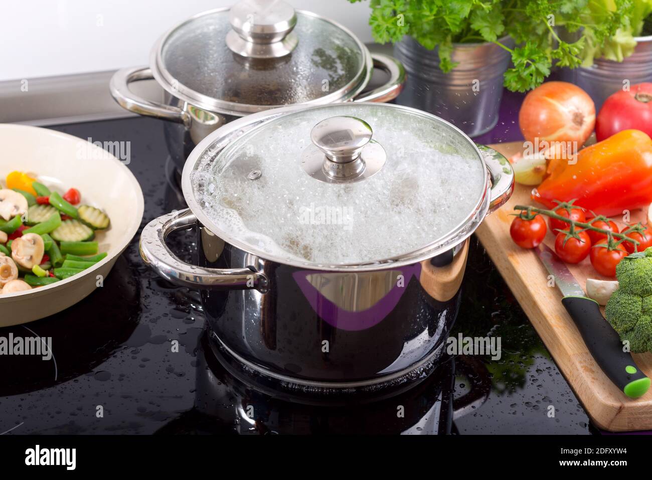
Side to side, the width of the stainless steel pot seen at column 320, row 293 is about 0.241 metres.
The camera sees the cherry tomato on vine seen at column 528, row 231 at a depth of 0.875 metres.
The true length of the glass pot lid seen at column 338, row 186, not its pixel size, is 0.207 metres.
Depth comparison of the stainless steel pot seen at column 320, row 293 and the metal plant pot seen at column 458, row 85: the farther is the metal plant pot.
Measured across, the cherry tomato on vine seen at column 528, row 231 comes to 0.030 metres.
